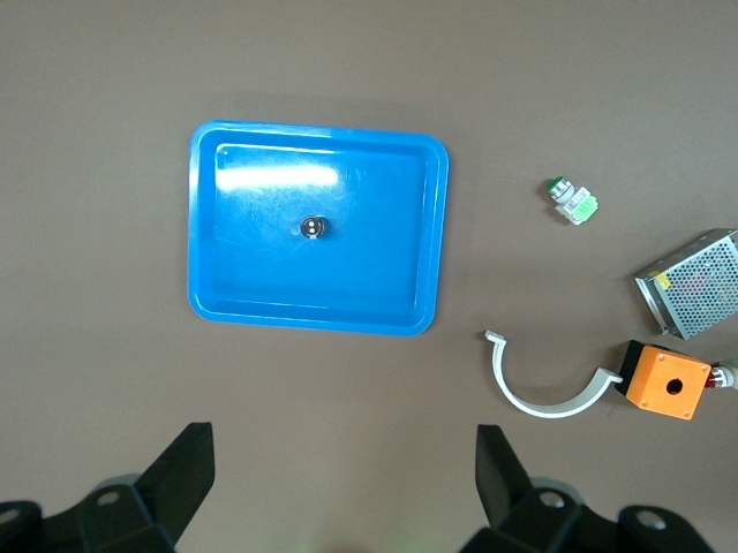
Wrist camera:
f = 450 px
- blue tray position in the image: (317,277)
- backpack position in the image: backpack not visible
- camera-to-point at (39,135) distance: 59.2 cm
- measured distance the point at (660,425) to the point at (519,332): 25.4 cm
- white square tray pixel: no white square tray in this image
